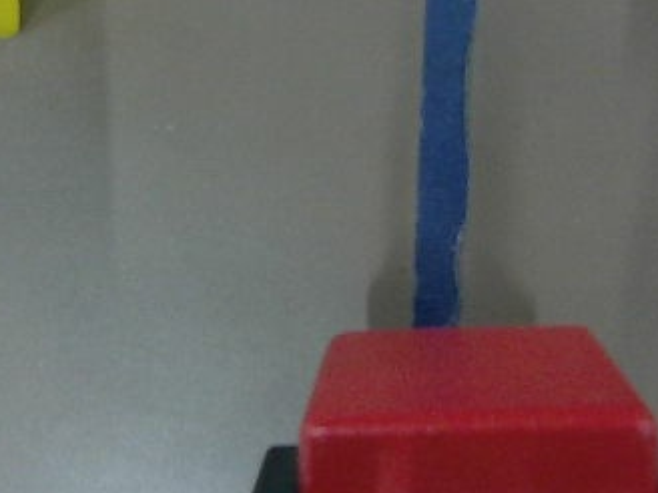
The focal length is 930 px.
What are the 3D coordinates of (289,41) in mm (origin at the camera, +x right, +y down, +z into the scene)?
(-8, -40, 182)

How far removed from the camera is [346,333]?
184mm

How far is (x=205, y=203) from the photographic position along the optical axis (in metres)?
0.190

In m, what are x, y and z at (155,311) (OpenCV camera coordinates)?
(-0.035, 0.013, 0.196)

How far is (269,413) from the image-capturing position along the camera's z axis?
19.5 cm

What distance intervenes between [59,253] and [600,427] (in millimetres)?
117

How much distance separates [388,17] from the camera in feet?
0.584

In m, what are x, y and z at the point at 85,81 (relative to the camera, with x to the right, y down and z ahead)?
(-0.049, -0.033, 0.189)

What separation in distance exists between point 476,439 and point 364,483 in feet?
0.055

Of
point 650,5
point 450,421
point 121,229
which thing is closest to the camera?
point 450,421

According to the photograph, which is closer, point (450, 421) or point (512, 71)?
point (450, 421)

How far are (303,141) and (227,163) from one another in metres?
0.016

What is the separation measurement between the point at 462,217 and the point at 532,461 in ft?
0.204

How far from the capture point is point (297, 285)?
0.623 feet

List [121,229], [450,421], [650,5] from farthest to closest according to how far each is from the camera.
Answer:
[121,229] → [650,5] → [450,421]

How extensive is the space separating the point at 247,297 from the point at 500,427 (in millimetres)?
74

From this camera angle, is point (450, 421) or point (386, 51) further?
point (386, 51)

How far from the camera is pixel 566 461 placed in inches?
5.14

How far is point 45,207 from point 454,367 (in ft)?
0.304

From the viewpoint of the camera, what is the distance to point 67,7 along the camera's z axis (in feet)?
0.614

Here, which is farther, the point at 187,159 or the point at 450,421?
the point at 187,159

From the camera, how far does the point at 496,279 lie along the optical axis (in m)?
0.183

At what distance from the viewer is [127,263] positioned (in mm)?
195
